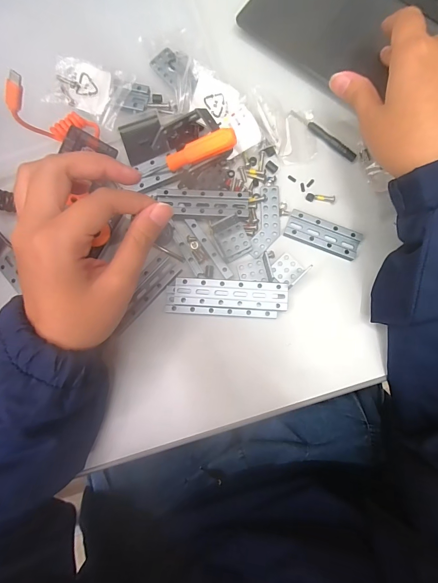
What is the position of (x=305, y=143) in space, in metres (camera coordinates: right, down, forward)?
(0.079, -0.134, 0.283)

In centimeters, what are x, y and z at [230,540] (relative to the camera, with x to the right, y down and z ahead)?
(1.1, 22.6, 27.5)

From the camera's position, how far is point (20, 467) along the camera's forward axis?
0.20 meters

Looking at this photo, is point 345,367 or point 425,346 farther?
point 345,367

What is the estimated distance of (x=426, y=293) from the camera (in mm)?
195

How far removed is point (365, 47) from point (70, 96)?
270 millimetres

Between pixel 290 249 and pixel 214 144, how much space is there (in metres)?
0.11

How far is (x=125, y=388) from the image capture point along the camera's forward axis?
26.8cm

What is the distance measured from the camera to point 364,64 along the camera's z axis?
27.7cm

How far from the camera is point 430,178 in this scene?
184 mm

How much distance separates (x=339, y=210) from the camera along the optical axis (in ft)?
0.91

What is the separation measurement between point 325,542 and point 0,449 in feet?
0.81

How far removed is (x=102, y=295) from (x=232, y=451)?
293 mm

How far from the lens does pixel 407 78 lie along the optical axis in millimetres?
193

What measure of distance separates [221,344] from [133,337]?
0.08 m

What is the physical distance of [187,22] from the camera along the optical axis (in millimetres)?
295

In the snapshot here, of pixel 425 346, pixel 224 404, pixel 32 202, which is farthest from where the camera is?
pixel 224 404

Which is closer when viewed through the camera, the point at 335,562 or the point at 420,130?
the point at 420,130

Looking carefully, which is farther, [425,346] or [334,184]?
[334,184]

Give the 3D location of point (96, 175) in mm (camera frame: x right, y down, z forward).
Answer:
(-75, -71, 193)

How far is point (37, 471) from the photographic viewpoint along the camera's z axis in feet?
0.69

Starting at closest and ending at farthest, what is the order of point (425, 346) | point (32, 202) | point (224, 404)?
point (32, 202) → point (425, 346) → point (224, 404)

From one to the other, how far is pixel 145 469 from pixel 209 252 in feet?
1.03
